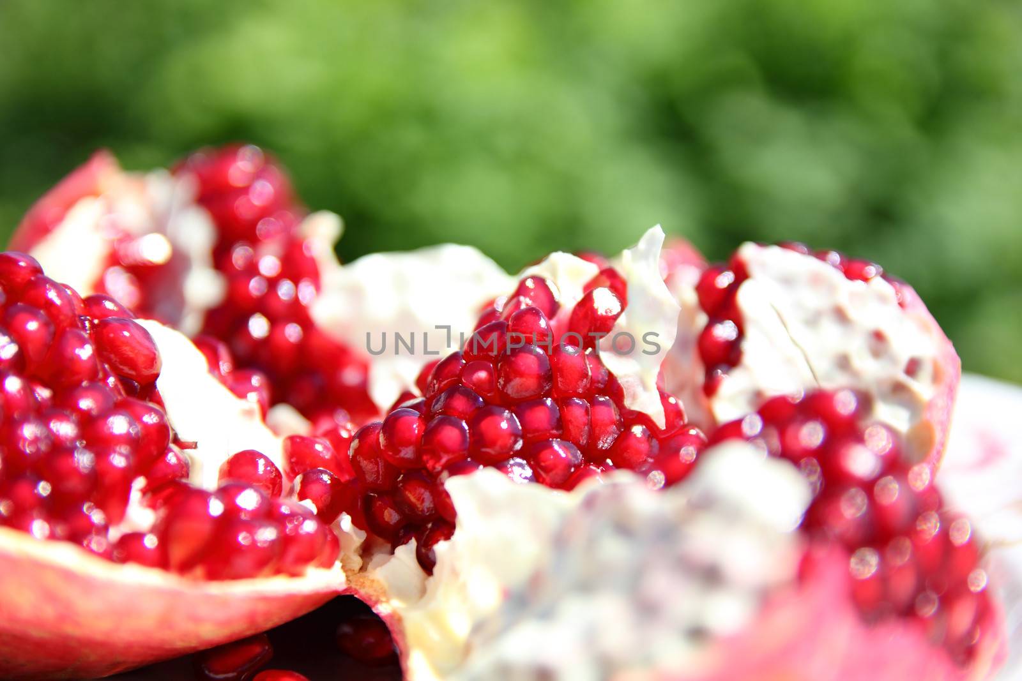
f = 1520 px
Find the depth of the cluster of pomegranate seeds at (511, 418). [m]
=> 0.226
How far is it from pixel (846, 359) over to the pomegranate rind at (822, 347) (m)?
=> 0.005
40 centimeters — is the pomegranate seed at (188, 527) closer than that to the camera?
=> Yes
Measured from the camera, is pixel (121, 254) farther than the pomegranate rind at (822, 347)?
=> Yes
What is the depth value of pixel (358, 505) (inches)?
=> 9.4
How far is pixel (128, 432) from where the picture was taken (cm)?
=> 21.7
